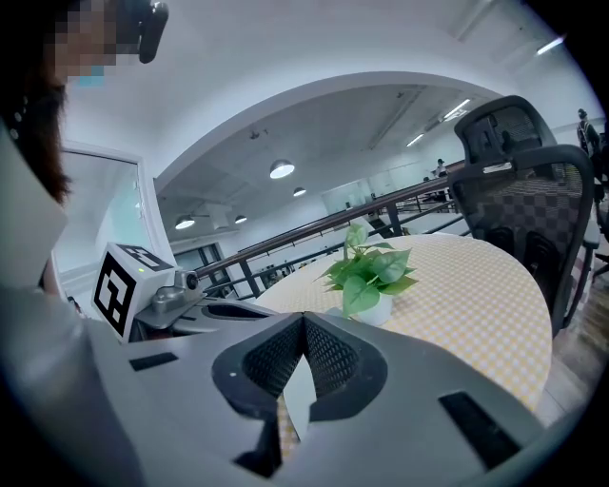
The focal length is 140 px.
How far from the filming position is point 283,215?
5074mm

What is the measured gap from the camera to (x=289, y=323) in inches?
3.44

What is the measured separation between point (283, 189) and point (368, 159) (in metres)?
3.264

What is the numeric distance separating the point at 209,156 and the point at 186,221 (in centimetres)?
157.0

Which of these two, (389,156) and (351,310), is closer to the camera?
(351,310)

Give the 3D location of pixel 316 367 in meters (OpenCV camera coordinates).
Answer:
(0.008, 0.086, 0.079)

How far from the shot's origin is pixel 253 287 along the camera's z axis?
47.34 inches

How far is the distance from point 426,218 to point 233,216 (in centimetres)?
623.0

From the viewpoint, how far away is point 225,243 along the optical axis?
17.333 feet

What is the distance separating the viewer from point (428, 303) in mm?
245

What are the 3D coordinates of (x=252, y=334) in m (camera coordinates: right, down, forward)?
(-0.028, 0.050, 0.067)

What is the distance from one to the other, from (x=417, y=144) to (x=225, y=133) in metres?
6.523

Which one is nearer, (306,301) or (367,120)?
(306,301)

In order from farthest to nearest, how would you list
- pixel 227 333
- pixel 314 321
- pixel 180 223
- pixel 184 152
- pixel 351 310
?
pixel 180 223 > pixel 184 152 > pixel 351 310 > pixel 314 321 > pixel 227 333

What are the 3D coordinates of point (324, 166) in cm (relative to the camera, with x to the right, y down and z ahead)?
(71.0, -256.9, 454.3)

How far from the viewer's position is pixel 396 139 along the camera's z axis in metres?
4.012

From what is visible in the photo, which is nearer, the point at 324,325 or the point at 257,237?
the point at 324,325

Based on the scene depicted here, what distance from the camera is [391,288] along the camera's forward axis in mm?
226

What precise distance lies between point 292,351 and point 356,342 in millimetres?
48

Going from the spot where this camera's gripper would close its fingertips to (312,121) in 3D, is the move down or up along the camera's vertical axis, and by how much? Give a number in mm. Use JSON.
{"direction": "up", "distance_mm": 2836}

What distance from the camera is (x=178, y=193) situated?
3.018 metres

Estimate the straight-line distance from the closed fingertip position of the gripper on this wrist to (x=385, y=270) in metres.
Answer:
0.193

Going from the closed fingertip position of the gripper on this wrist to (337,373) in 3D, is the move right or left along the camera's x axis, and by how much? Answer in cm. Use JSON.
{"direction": "right", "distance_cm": 2.5}

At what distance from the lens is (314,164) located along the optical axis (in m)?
4.461

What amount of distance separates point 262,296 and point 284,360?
2.130ft

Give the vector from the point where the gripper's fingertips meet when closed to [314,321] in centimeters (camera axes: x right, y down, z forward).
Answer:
(1.4, 0.1, -1.7)

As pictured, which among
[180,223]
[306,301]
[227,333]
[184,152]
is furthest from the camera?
[180,223]
